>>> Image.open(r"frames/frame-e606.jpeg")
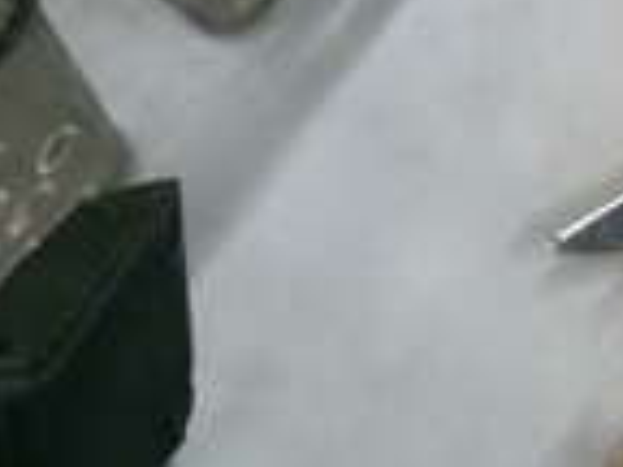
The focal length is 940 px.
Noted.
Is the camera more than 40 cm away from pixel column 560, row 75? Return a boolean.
False
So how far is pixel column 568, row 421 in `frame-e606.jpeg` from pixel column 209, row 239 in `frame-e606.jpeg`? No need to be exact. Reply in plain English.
I get 8 cm.
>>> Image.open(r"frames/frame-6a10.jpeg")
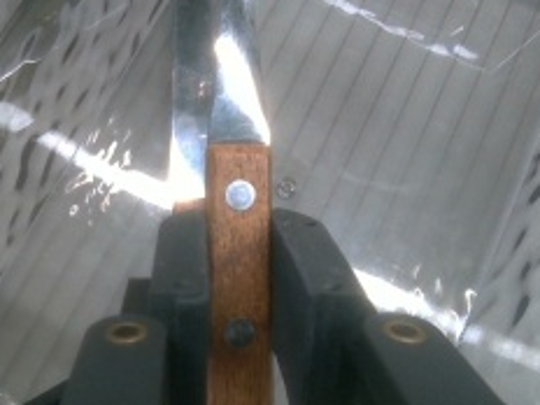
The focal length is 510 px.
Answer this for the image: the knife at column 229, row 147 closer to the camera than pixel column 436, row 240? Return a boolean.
True
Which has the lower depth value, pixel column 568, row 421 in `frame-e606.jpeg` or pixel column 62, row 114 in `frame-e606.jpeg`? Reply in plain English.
Looks like pixel column 62, row 114 in `frame-e606.jpeg`.
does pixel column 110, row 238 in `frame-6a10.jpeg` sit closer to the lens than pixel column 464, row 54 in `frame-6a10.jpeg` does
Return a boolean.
True
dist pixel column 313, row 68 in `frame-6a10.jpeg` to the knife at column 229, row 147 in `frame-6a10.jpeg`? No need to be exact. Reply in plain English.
12 cm or so.
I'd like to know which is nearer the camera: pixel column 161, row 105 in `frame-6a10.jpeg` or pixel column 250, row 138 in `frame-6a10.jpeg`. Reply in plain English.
Pixel column 250, row 138 in `frame-6a10.jpeg` is the nearer one.
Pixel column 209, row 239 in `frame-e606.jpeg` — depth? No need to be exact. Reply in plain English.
Close to 20 cm.
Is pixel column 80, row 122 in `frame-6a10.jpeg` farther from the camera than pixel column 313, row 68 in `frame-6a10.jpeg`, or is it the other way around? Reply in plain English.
Pixel column 313, row 68 in `frame-6a10.jpeg` is deeper.
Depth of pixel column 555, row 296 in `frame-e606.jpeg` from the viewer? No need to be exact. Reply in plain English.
Somewhere near 20 cm.
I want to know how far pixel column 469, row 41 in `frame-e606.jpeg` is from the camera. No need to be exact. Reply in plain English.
Pixel column 469, row 41 in `frame-e606.jpeg` sits about 21 cm away.
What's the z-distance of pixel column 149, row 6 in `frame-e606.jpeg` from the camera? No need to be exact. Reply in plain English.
Roughly 21 cm from the viewpoint.
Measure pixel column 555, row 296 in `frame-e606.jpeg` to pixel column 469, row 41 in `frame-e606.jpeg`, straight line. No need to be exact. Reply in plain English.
It's about 6 cm.
